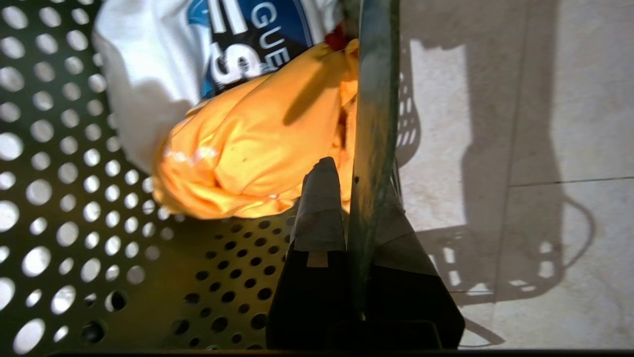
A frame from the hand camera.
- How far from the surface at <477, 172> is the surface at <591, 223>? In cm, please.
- 18.5 cm
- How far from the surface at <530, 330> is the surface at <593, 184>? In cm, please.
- 29.0 cm
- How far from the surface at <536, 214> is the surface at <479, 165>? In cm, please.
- 11.9 cm
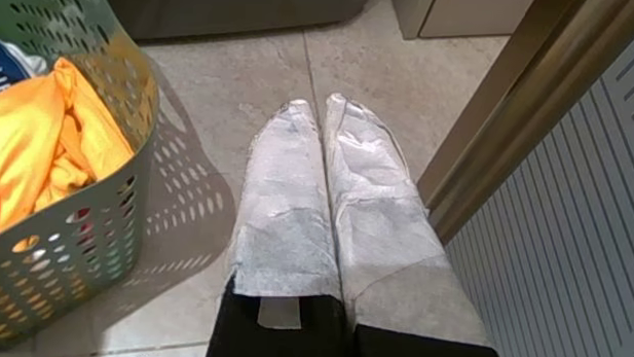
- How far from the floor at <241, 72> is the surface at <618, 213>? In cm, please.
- 55.4 cm
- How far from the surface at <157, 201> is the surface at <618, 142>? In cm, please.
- 51.7 cm
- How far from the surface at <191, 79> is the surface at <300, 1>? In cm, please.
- 17.0 cm
